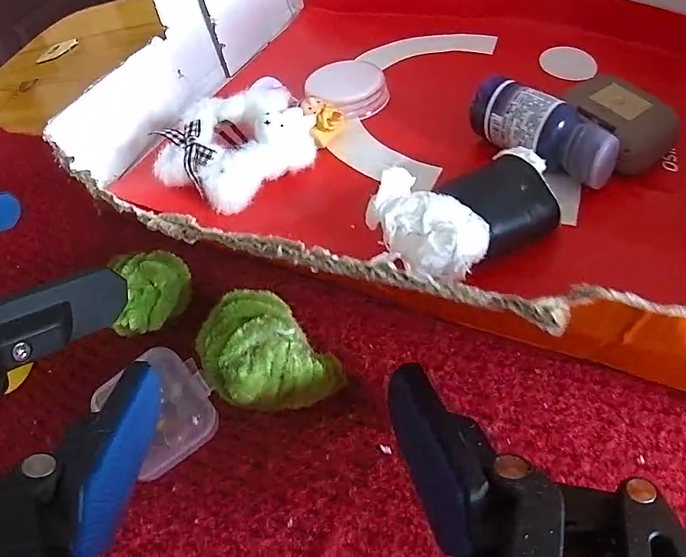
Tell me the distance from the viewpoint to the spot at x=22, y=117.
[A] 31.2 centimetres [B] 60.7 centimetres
A

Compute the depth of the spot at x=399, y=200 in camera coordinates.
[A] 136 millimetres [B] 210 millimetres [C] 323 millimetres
A

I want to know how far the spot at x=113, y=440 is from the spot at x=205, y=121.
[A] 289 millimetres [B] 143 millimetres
B

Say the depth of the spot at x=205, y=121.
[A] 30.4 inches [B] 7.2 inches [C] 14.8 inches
B

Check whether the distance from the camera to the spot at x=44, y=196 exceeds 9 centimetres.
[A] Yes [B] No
A

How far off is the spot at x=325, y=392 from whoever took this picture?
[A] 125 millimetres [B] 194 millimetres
A

